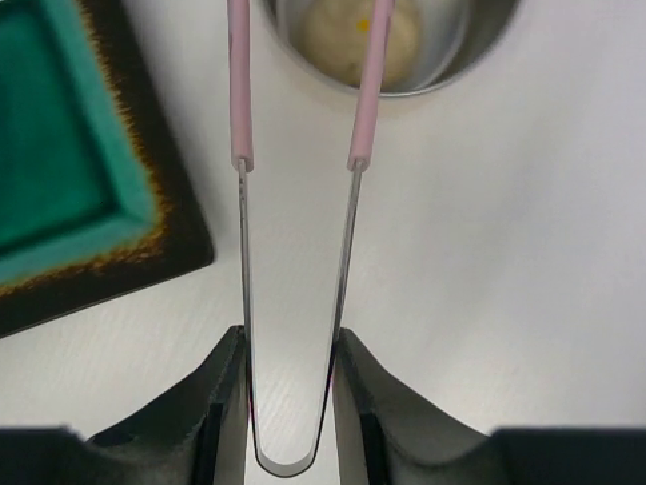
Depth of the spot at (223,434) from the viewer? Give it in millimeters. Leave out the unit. 82
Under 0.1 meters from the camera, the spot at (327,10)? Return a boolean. False
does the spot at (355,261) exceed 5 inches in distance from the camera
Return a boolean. True
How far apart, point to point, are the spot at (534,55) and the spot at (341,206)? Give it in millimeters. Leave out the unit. 131
